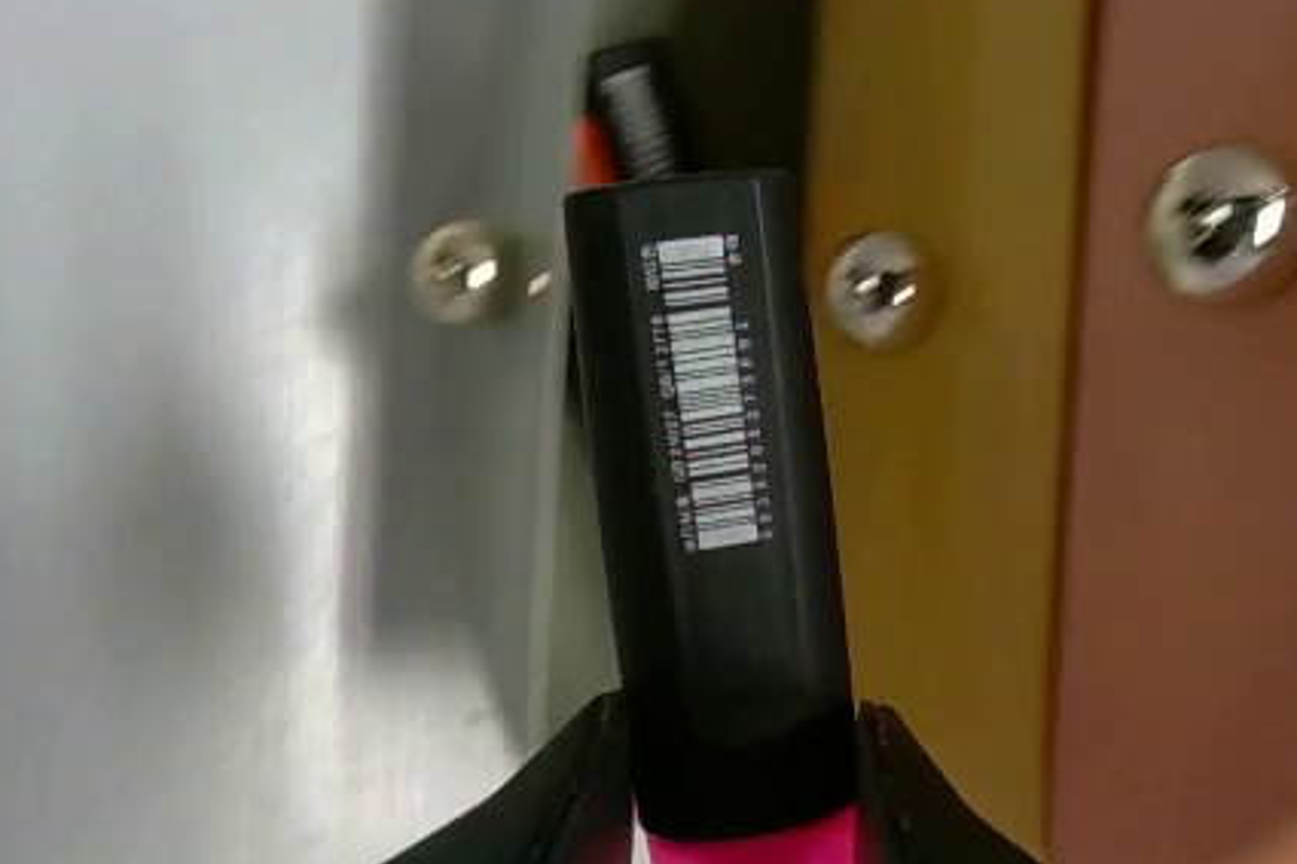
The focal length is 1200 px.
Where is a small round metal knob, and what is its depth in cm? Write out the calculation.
Pixel: (1228, 224)
Endpoints: (1226, 148), (1226, 294)
Apparent size = 294 - 148 = 146 px
Actual size ~ 1.9 cm
Depth = focal length * actual size / apparent size = 1200 * 1.9 / 146 = 15.6 cm
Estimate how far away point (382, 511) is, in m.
0.311
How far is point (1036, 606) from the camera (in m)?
0.197
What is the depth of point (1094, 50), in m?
0.183
